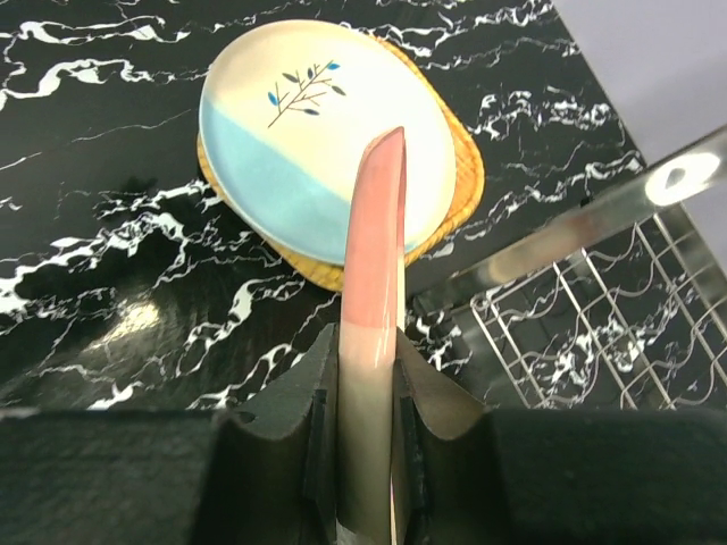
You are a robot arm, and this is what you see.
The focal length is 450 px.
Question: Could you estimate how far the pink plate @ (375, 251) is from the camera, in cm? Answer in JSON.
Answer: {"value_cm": 12.1}

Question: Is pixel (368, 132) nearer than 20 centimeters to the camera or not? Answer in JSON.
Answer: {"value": false}

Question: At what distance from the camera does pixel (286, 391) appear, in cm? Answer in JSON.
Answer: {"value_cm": 9.0}

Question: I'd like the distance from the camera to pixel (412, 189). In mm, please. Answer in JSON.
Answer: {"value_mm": 354}

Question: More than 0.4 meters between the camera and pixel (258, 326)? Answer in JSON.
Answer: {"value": false}

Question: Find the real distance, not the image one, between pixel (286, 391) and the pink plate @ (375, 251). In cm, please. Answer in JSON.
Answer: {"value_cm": 4.7}

